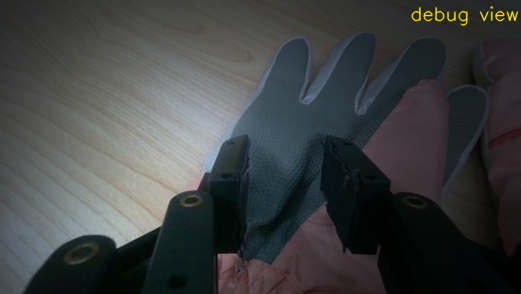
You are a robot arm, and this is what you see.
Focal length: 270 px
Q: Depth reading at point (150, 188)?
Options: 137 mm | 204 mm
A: 137 mm
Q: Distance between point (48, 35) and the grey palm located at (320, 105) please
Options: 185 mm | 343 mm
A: 185 mm
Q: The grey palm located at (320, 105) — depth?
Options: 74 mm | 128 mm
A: 128 mm
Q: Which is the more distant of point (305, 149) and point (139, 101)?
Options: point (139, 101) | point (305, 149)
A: point (139, 101)
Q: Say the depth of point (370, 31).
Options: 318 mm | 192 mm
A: 192 mm
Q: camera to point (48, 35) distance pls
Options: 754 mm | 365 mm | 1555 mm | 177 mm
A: 177 mm
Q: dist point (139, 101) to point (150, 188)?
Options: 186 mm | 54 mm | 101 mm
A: 54 mm
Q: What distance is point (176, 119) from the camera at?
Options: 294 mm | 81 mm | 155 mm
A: 155 mm
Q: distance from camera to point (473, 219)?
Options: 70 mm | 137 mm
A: 137 mm
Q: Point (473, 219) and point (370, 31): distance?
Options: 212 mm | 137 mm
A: 137 mm
